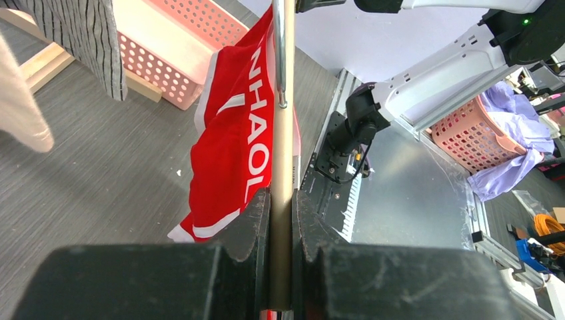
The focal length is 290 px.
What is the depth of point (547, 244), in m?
2.510
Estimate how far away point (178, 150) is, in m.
0.454
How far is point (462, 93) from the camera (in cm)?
76.9
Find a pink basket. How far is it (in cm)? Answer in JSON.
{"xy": [468, 135], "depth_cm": 82.8}
